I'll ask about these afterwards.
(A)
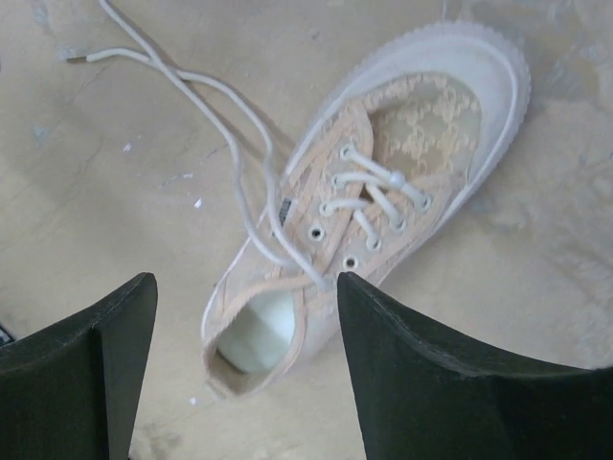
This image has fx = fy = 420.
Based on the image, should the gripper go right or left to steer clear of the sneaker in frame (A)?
Left

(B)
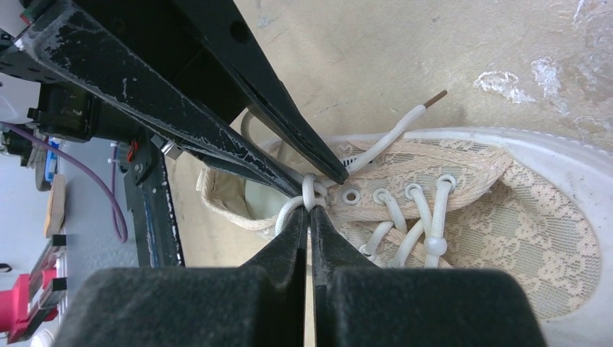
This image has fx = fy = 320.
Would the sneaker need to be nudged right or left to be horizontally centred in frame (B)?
Left

